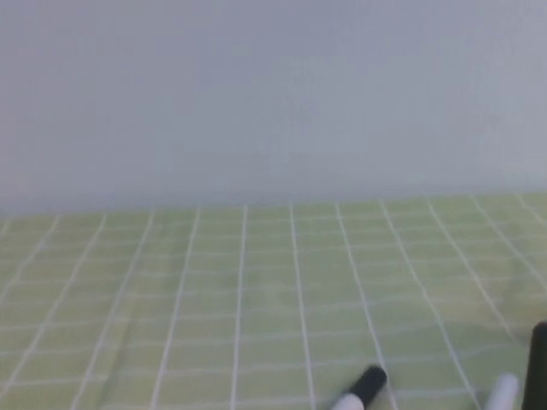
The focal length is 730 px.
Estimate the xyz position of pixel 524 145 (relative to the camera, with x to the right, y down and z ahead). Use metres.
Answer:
(0.265, -0.063, 0.772)

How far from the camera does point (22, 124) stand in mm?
753

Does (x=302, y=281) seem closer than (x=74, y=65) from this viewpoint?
Yes

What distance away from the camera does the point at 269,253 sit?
2.147 ft

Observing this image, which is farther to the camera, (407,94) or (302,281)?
(407,94)

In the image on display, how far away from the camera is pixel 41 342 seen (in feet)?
1.711

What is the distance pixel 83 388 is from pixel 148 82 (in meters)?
0.364

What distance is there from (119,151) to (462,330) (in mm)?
413

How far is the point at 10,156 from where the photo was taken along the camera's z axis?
0.766 metres

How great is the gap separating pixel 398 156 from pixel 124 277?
31.9 cm

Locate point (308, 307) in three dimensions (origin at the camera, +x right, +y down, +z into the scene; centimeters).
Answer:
(2.6, 7.7, 55.2)

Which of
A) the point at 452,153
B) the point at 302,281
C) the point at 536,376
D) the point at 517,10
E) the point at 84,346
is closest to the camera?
the point at 536,376

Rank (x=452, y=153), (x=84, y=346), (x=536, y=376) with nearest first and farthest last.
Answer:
(x=536, y=376), (x=84, y=346), (x=452, y=153)

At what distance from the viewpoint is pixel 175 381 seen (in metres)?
0.465

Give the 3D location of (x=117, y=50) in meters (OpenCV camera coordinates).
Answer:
(-0.151, -0.150, 0.728)

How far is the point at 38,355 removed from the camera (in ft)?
1.658

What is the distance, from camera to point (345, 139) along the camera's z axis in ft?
2.514

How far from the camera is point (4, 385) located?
472mm

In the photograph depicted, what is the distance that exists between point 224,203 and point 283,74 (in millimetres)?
152

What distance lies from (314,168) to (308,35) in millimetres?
138

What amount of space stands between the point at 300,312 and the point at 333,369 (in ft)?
0.270

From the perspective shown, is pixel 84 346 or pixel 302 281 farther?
pixel 302 281

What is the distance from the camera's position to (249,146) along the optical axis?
2.518 feet
